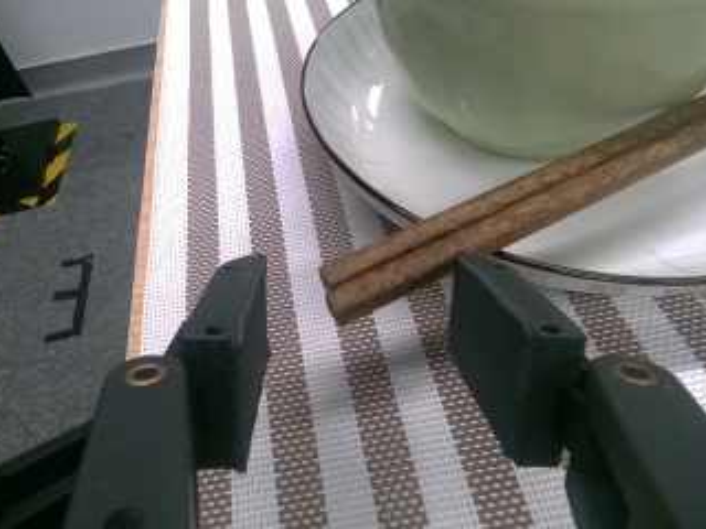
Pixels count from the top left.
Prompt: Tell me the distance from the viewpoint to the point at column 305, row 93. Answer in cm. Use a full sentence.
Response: The point at column 305, row 93 lies at roughly 15.9 cm from the camera.

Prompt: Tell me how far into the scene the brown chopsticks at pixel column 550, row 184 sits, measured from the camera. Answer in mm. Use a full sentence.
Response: Along the camera's viewing axis, the brown chopsticks at pixel column 550, row 184 is 110 mm out.

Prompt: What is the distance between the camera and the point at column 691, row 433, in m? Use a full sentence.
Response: From the viewpoint of this photo, the point at column 691, row 433 is 0.059 m away.

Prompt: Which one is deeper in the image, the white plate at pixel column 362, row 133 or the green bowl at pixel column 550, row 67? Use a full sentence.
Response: Of the green bowl at pixel column 550, row 67 and the white plate at pixel column 362, row 133, the one sitting further away is the white plate.

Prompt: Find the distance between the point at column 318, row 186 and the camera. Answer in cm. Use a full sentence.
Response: The camera sees the point at column 318, row 186 at a depth of 17.9 cm.

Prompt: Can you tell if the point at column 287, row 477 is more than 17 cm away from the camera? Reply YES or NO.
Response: NO

